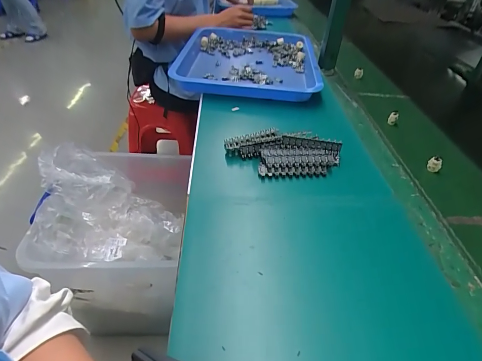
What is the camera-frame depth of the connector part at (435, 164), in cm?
54.2
